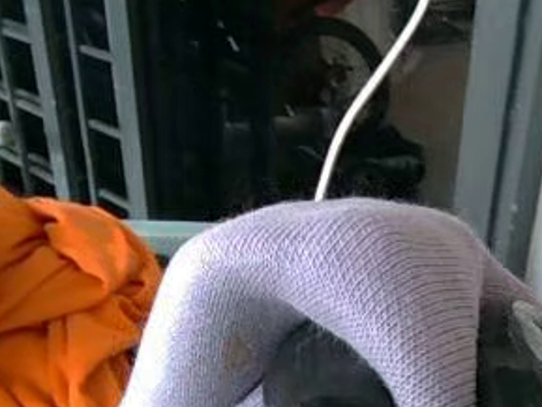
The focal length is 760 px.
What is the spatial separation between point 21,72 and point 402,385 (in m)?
1.56

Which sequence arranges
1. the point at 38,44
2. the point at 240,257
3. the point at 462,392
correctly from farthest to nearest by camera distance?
the point at 38,44, the point at 240,257, the point at 462,392

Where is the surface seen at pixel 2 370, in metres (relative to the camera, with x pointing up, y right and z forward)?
(-0.074, -0.117, 0.344)

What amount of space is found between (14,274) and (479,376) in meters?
0.31

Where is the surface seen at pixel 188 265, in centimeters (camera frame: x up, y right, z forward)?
(-0.8, -1.0, 9.7)

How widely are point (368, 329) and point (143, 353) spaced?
42mm

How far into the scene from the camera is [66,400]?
0.33 m

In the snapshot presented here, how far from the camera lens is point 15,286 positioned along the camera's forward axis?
1.136 feet

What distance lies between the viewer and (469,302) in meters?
0.08

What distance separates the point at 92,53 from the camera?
1379mm

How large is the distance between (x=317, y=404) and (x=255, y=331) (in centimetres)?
2.4

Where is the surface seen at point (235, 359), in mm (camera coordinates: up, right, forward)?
(-19, -4, 93)

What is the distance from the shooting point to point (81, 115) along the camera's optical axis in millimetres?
1453

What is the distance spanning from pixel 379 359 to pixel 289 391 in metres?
0.01

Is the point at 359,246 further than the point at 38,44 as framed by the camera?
No

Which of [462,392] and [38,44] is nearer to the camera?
[462,392]

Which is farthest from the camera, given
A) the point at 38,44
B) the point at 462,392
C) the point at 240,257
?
the point at 38,44

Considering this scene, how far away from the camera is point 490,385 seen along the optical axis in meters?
0.07

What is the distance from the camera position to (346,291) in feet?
0.25

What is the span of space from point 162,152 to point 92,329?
1.05 m

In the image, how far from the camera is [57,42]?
1.40 m

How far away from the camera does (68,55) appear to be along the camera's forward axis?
4.656 ft

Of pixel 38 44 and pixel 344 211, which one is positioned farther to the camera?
pixel 38 44
